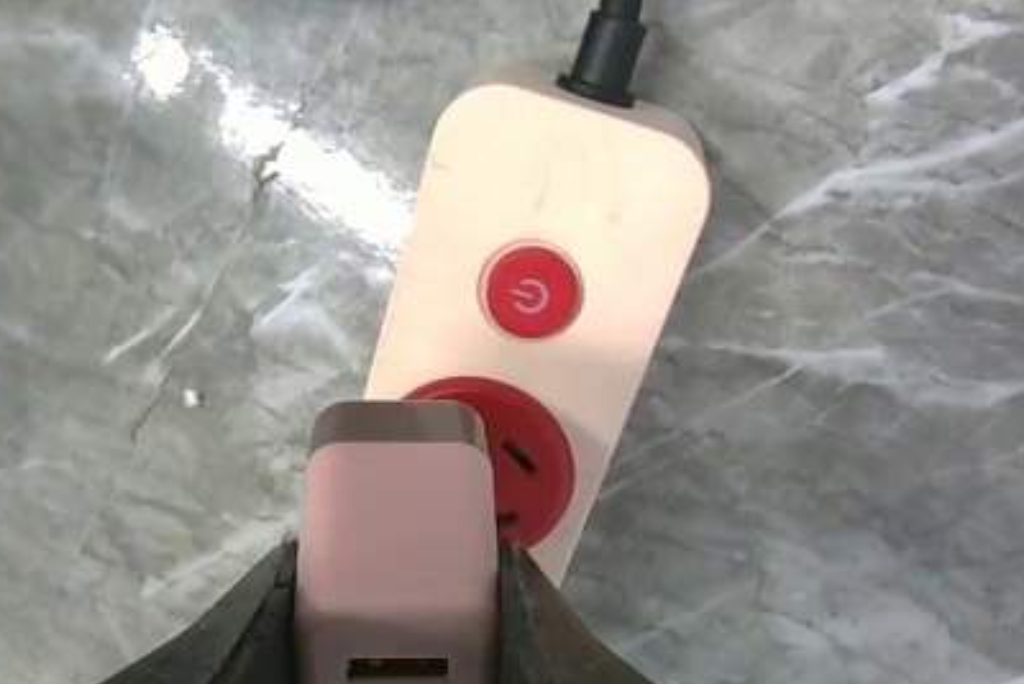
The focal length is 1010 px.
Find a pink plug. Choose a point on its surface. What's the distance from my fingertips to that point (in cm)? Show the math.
Where the fingertips would meet: at (400, 568), depth ~ 14.9 cm
Pink plug: at (398, 564), depth ~ 12.5 cm
Forward = object depth - fingertip depth = 12.5 - 14.9 = -2.4 cm
Right of the fingertips ~ 0.1 cm
Down from the fingertips ~ -0.3 cm
Distance = sqrt(forward**2 + right**2 + down**2) = sqrt((-2.4)**2 + 0.1**2 + (-0.3)**2) = 2.4 cm
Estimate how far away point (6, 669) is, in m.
0.287
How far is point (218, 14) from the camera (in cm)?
19.7
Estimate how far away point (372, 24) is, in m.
0.189
